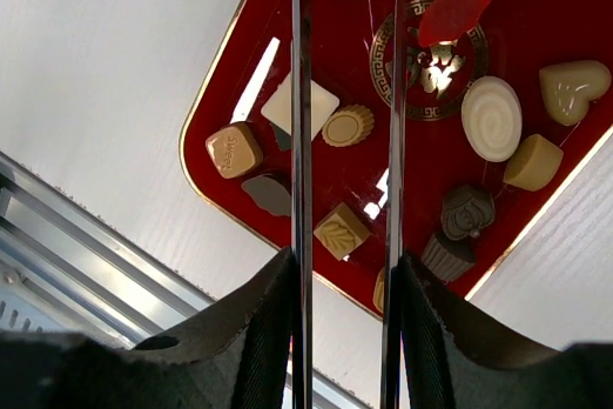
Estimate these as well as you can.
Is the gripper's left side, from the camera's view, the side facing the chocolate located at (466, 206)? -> No
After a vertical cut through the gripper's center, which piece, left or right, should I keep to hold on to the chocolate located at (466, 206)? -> Right
